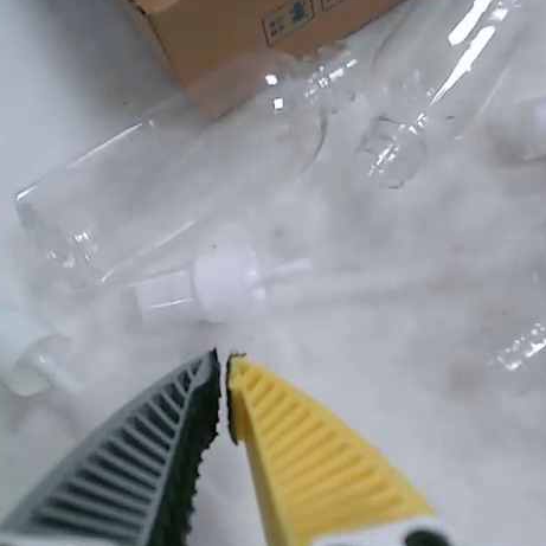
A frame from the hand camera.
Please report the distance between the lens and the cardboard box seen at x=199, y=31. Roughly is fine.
The camera is 8 in from the cardboard box seen at x=199, y=31.
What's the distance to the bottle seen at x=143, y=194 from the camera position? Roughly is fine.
The bottle seen at x=143, y=194 sits about 8 in away.
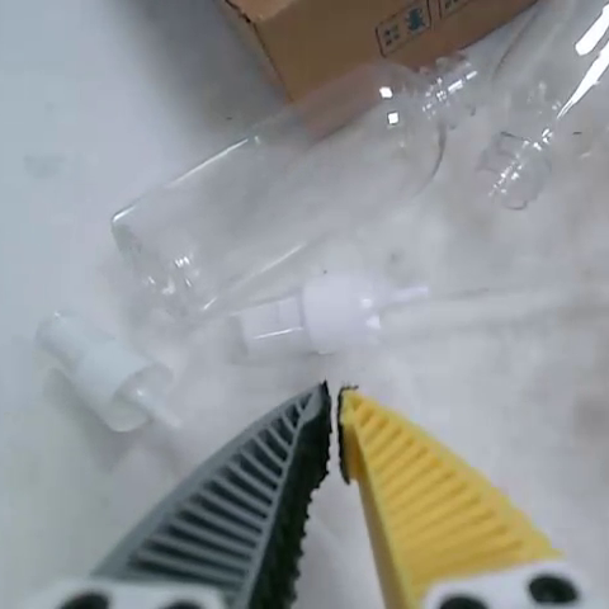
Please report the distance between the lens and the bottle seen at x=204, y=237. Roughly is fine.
The camera is 8 in from the bottle seen at x=204, y=237.
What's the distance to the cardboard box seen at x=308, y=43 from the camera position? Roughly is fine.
The cardboard box seen at x=308, y=43 sits about 8 in away.
